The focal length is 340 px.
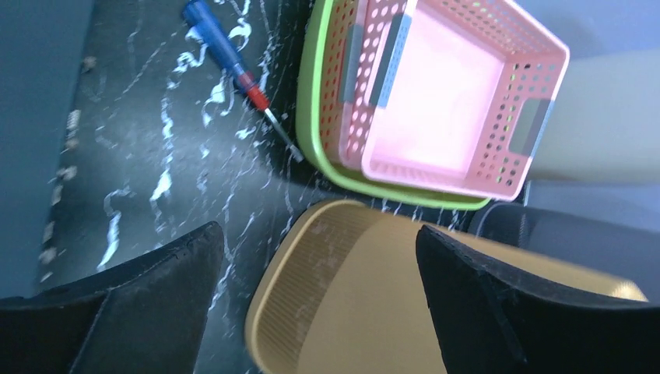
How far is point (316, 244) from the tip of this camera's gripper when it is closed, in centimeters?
22.3

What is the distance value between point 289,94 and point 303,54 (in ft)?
0.165

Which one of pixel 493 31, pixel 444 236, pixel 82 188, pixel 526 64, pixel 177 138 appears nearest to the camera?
pixel 444 236

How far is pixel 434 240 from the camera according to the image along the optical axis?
0.126 m

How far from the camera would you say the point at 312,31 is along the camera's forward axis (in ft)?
1.118

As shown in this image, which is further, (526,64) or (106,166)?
(526,64)

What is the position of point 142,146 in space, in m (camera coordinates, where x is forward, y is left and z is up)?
(0.316, 0.171, 0.042)

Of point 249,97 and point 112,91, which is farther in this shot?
point 249,97

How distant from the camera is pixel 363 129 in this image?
1.021 feet

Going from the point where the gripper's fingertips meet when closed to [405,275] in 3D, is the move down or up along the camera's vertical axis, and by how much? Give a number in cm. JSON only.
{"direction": "down", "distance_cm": 5.2}

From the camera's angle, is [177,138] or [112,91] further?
[177,138]

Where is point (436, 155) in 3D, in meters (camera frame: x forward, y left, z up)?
(0.484, -0.161, 0.050)

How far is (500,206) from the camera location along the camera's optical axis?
0.630 metres

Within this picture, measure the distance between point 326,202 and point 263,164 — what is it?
93 millimetres

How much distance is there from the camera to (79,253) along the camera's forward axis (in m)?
0.295

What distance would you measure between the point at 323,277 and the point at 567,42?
2.160 feet

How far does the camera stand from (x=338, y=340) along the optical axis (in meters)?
0.286

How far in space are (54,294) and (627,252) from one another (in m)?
0.617

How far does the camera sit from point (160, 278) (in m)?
0.092

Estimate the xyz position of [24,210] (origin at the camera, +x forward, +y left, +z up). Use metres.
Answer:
(0.239, 0.215, -0.015)

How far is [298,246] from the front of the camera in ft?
1.274

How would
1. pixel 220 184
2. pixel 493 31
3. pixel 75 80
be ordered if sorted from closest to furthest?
pixel 75 80
pixel 220 184
pixel 493 31

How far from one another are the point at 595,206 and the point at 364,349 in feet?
2.198

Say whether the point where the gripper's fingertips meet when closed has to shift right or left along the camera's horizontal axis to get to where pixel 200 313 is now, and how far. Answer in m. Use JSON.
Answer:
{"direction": "left", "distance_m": 0.043}

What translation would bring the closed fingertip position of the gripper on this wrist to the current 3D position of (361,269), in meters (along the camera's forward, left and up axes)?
(0.159, -0.037, -0.054)

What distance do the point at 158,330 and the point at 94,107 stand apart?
27.8 centimetres

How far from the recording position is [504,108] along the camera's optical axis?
1.615 ft
